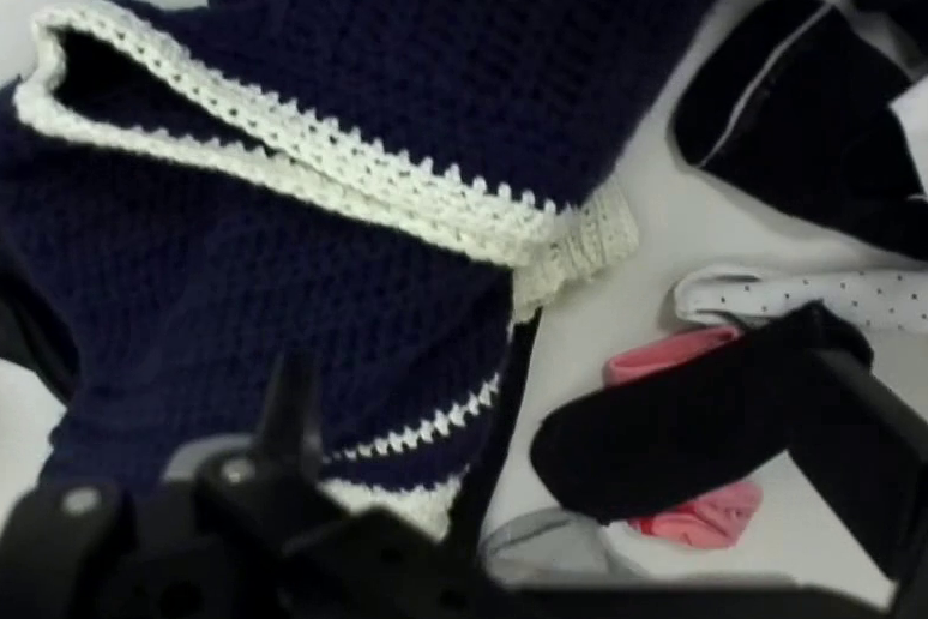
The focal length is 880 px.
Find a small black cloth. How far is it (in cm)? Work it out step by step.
Location: (654, 440)
Endpoints: (546, 485), (871, 352)
Size in pixels = √((871 − 546)² + (485 − 352)²) = 351 px
True size ≈ 17.5 cm
Distance = focal length × true size / size in pixels = 880 × 17.5 / 351 = 43.9 cm
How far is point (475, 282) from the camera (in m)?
0.291
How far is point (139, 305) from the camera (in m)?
0.308
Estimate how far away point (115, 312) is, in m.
0.310
